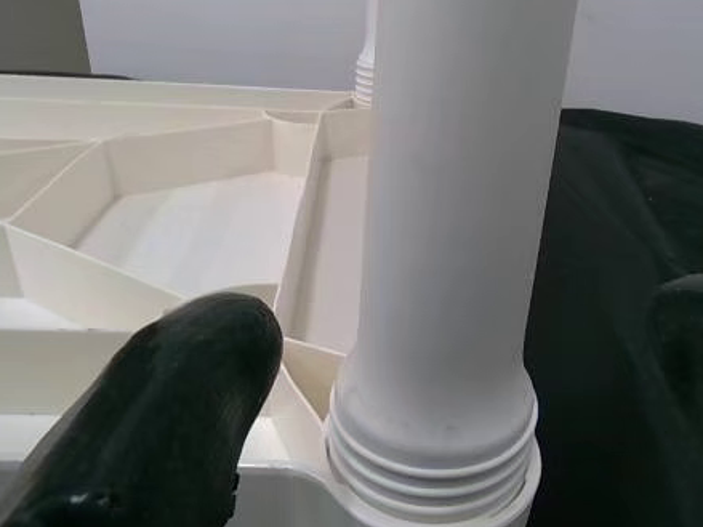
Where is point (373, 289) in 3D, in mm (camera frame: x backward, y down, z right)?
(-126, 5, 5)

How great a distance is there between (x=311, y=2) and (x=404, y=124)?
17.27 inches

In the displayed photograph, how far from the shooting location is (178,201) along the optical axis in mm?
366

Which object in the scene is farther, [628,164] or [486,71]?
[628,164]

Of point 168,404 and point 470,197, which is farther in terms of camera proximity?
point 470,197

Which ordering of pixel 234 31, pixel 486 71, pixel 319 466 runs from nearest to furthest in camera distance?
pixel 486 71, pixel 319 466, pixel 234 31

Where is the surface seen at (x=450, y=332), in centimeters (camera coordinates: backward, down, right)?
(-12.1, 1.3, 1.9)

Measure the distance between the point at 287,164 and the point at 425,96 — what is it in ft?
0.952

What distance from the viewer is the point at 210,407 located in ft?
0.249

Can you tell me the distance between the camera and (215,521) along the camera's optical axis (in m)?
0.074

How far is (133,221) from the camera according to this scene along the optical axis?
340 mm

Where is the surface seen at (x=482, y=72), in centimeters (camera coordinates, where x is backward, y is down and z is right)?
(-9.8, -3.0, 2.0)

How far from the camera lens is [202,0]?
1.724 feet

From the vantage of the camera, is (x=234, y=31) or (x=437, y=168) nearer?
(x=437, y=168)

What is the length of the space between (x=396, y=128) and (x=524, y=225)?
28 millimetres

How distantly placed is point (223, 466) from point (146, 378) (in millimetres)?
15

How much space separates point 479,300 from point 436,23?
49mm

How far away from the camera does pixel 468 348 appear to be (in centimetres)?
12.3

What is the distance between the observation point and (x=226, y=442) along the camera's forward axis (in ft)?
0.259

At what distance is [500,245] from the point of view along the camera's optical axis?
113 millimetres

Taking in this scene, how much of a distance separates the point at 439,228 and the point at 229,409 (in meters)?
0.048

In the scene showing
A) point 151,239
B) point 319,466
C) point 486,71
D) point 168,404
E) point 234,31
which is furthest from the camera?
point 234,31

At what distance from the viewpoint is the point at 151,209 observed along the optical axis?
35.5 cm
